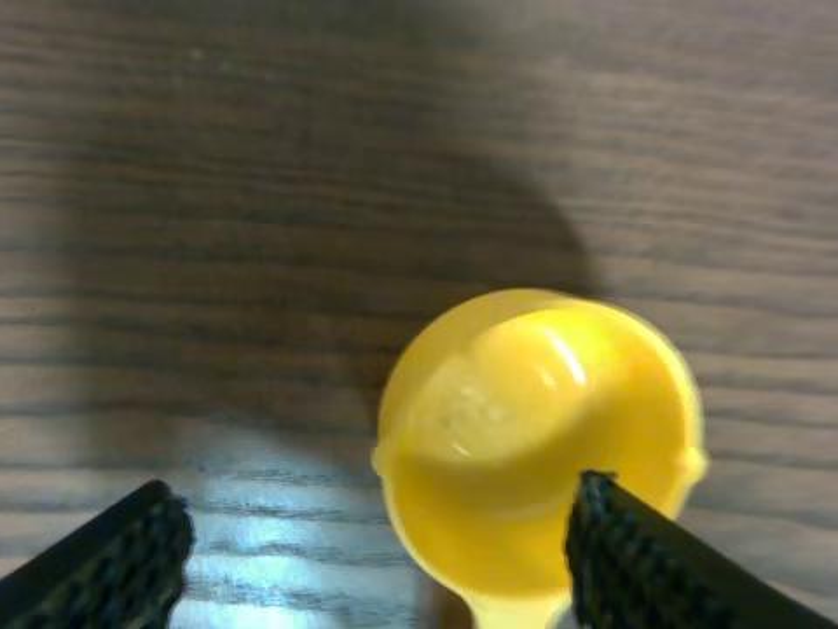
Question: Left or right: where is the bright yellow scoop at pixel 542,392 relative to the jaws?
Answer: For the bright yellow scoop at pixel 542,392, it's right.

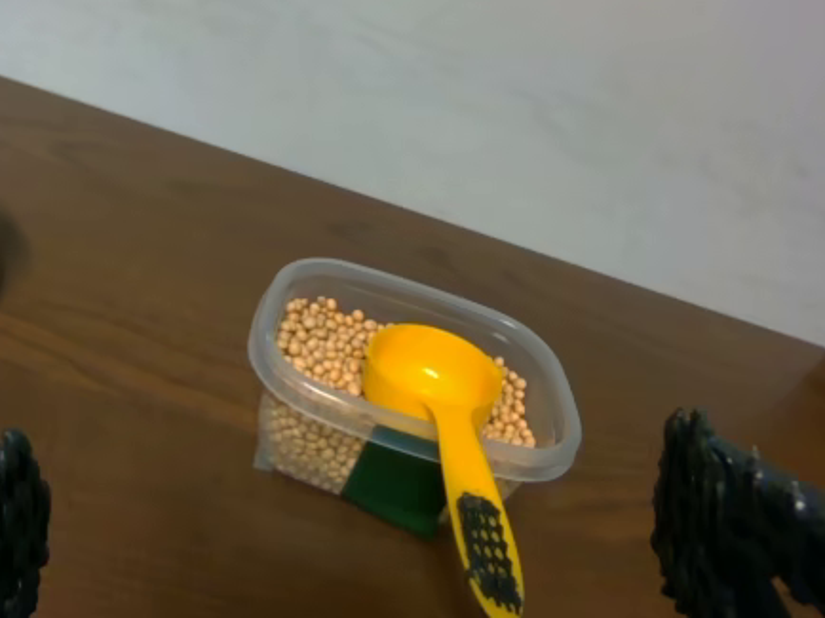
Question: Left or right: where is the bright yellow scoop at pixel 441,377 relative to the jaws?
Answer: For the bright yellow scoop at pixel 441,377, it's right.

